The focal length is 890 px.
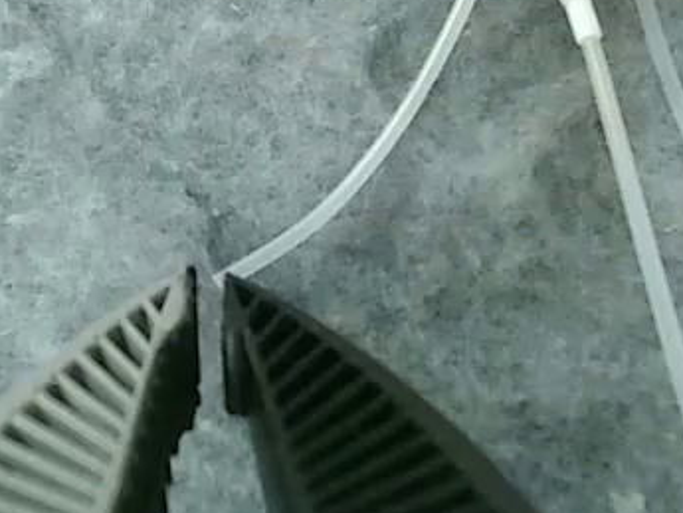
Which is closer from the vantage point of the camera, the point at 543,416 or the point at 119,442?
the point at 119,442

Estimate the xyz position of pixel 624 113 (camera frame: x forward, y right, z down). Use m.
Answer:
(0.155, 0.049, -0.025)

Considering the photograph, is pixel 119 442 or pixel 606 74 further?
pixel 606 74

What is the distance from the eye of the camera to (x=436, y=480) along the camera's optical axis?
0.316 ft

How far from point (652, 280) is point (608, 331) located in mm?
11

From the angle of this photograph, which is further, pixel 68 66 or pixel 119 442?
pixel 68 66

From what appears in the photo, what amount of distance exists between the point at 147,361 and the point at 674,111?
99mm

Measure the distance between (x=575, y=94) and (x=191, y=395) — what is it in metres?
0.083

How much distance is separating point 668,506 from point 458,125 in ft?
0.228

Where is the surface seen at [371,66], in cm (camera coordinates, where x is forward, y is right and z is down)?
(15.8, 0.5, -3.4)

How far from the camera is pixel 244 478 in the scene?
148 mm

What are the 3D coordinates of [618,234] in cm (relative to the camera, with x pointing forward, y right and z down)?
(15.2, 4.6, -0.4)

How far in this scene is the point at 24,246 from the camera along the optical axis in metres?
0.151

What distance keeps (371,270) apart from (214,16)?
0.053m

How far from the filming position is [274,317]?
0.420 feet

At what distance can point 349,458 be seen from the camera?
0.099 meters

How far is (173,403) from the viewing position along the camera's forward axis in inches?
4.73

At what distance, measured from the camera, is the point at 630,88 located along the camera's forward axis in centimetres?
15.6

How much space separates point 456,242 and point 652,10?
0.055 m

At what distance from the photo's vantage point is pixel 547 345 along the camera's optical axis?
0.150m

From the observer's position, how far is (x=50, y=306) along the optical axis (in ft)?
0.497
